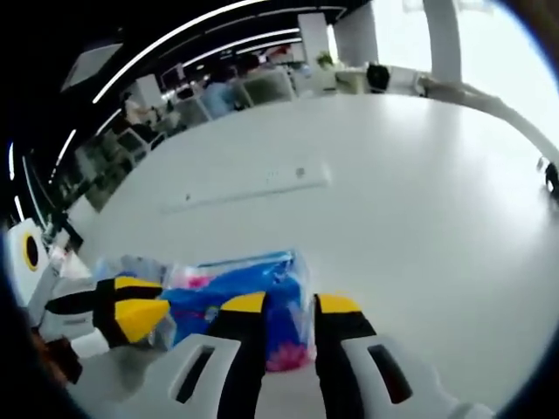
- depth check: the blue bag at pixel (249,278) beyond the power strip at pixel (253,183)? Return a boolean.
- False
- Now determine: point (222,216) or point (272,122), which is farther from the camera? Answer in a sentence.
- The farther one is point (272,122).
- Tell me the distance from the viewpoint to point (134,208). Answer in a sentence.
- Its depth is about 33.5 centimeters.
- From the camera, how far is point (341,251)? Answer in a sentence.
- I'd estimate 17.3 centimeters.
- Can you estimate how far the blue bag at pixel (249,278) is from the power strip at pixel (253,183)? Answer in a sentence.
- I'd say 17.1 centimeters.
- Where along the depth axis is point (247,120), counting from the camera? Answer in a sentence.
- I'd say 56.1 centimeters.
